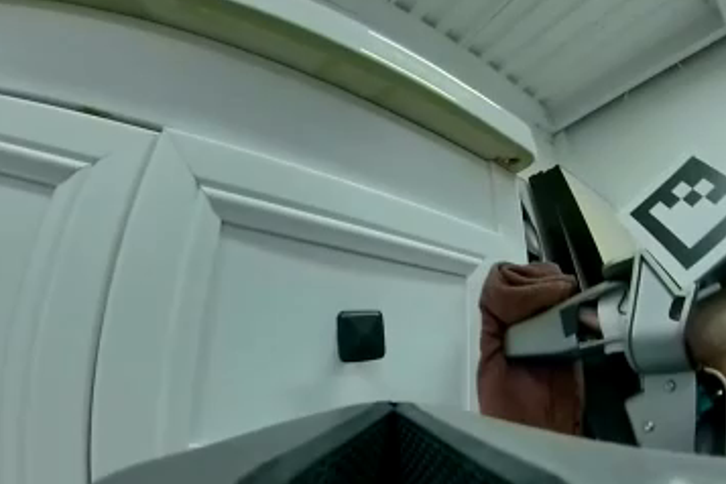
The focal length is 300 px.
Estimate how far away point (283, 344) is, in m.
0.170
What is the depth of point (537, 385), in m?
0.193
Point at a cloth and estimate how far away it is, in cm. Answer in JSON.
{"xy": [525, 391], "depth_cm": 19.6}
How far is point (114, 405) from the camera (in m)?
0.111
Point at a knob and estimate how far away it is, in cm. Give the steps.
Pixel: (360, 336)
Edges: (360, 310), (360, 363)
Apparent span = 363 − 310 = 53 px
Actual span ≈ 3.2 cm
Depth = focal length × actual span ÷ apparent span = 300 × 3.2 ÷ 53 = 18.1 cm
